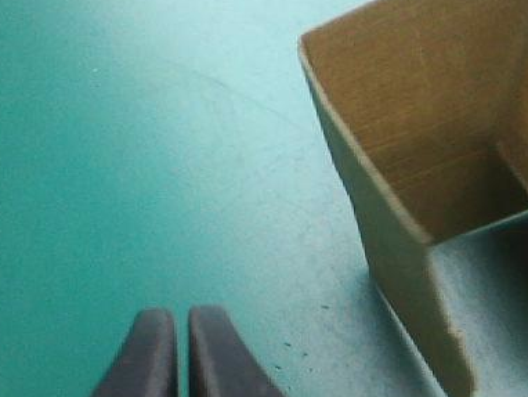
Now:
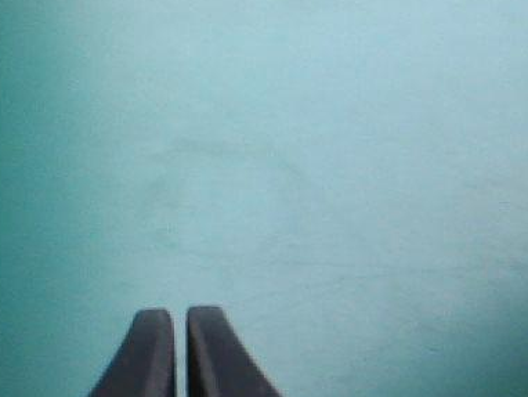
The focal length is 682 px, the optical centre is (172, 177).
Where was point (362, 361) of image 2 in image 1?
[309, 220]
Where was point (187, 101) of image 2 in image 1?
[122, 57]
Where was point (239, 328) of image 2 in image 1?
[202, 227]
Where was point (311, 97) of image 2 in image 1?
[225, 13]
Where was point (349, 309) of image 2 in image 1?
[290, 181]
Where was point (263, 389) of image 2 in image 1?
on the gripper
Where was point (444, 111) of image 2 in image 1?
out of view
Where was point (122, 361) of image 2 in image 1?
on the gripper
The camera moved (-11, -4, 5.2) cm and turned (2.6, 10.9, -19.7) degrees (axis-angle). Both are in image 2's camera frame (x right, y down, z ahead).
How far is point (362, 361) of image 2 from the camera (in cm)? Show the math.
In image 1: (309, 220)
Lens distortion: small
Without the rotation = (309, 220) rotated by (-2.6, -10.9, 19.7) degrees = (153, 271)
Shift in x = 153 - 362 = -209 px
Pixels from centre = 153 - 172 = -19 px
Depth = (focal length * move right - pixels from centre * move ahead) / shift = (682 * (-11) - (-19) * 5.2) / (-209) = (-7502 - (-98.8)) / (-209) = -7403.2 / (-209) = 35.4 cm
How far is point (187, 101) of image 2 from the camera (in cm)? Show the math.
In image 1: (122, 57)
Lens distortion: small
Without the rotation = (122, 57) rotated by (-2.6, -10.9, 19.7) degrees = (31, 53)
Shift in x = 31 - 187 = -156 px
Pixels from centre = 31 - 172 = -141 px
Depth = (focal length * move right - pixels from centre * move ahead) / shift = (682 * (-11) - (-141) * 5.2) / (-156) = (-7502 - (-733.2)) / (-156) = -6768.8 / (-156) = 43.4 cm
